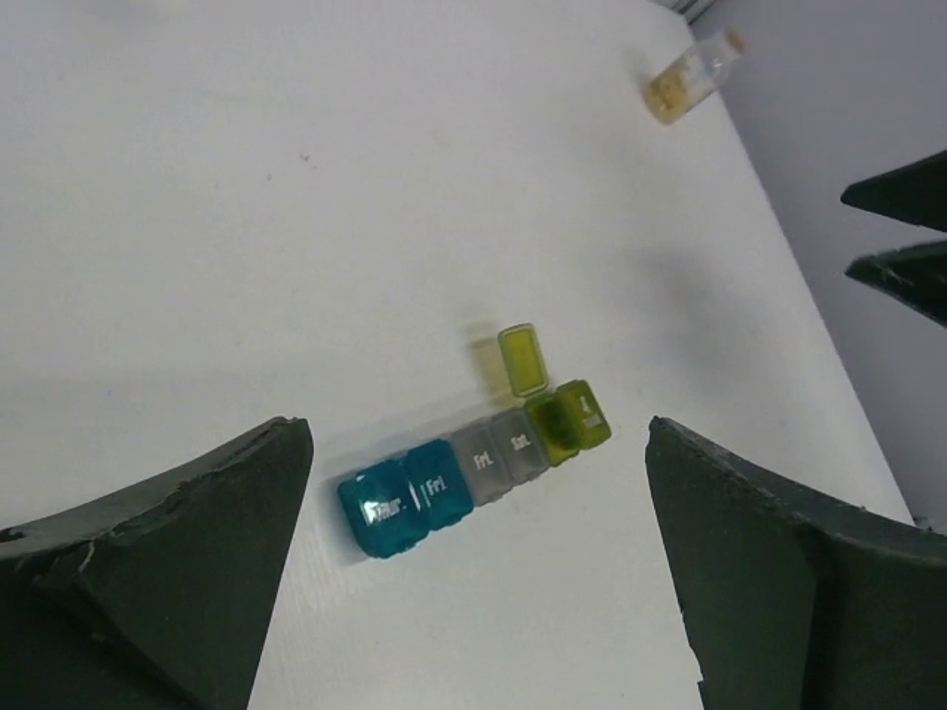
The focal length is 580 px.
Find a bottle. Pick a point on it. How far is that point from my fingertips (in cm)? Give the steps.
Where the fingertips would meet: pixel (474, 431), depth ≈ 14.9 cm
Bottle: pixel (699, 73), depth ≈ 57.1 cm
Ahead = object depth − fingertip depth = 57.1 − 14.9 = 42.2 cm
Right of the fingertips ≈ 22.3 cm
Down from the fingertips ≈ -30.4 cm
Total distance = √(ahead² + right² + down²) = √(42.2² + 22.3² + (-30.4)²) = 56.6 cm
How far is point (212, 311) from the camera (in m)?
0.267
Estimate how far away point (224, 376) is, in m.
0.259
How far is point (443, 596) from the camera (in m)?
0.284
